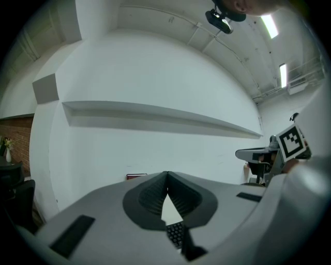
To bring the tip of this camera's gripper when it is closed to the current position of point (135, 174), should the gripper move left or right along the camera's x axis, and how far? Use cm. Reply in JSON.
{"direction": "left", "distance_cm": 23.4}

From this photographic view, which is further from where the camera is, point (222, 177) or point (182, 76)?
point (222, 177)

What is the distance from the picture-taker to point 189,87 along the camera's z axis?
0.68 meters

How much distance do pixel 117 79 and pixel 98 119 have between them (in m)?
0.35

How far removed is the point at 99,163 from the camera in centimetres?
47.2

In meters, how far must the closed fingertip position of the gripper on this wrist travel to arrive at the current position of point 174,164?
0.60

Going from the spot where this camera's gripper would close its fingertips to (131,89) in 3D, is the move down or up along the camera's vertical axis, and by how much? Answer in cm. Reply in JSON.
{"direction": "up", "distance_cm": 35.3}

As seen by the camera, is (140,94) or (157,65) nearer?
(140,94)

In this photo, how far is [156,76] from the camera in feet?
1.91

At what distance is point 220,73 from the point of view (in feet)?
3.66

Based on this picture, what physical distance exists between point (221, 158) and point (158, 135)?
0.89 metres

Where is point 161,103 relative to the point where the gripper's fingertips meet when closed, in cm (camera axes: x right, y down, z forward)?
(-3.2, -26.3, 43.5)

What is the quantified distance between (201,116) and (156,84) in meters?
0.48

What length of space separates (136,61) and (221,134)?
1.32 meters

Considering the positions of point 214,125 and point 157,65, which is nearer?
point 157,65

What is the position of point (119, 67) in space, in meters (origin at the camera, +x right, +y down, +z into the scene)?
(-0.387, -0.542, 0.485)

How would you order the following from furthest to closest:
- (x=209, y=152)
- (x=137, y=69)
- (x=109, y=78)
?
(x=209, y=152), (x=137, y=69), (x=109, y=78)

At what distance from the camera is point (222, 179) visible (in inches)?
32.99

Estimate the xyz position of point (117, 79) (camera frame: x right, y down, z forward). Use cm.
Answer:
(-36.2, -39.5, 46.4)

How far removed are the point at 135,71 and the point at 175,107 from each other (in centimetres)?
44.6

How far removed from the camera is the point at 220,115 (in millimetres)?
767

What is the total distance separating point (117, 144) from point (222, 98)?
1.31 meters

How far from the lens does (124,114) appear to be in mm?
603

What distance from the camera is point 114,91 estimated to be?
447 mm

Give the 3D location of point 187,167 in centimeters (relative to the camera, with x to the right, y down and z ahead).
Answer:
(20.4, 33.7, 69.4)

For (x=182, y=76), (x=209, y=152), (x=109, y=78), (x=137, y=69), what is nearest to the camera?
(x=109, y=78)

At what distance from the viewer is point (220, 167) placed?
852 millimetres
